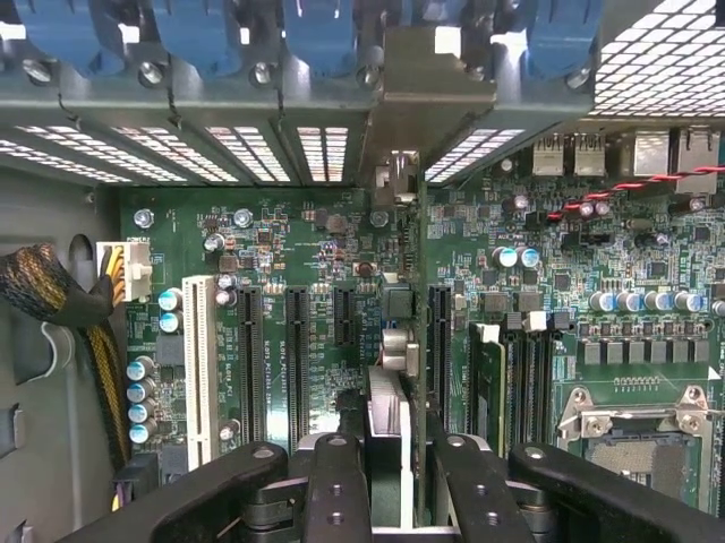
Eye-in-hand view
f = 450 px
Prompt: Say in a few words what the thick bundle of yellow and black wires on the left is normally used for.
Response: Supplying electrical power

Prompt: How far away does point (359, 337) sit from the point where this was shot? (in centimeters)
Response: 19.9

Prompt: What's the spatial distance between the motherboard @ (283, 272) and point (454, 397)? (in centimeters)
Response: 9.6

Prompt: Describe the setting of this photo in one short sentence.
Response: It is the inside of an open computer case with a green circuit board.

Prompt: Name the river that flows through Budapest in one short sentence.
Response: The Danube flows through Budapest.

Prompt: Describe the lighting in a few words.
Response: Well lit, with bright light through the vents

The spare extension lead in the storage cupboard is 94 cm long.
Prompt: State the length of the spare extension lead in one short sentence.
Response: The spare extension lead is 94 cm long.

